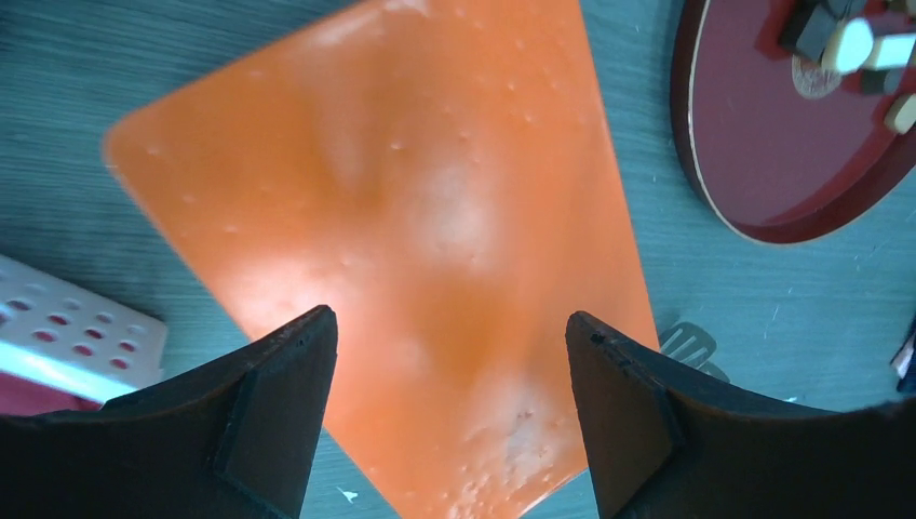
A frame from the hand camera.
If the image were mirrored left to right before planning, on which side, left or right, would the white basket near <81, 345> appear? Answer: Right
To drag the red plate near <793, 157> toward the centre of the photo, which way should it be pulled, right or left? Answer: Left
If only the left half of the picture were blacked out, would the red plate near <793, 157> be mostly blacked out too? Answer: No
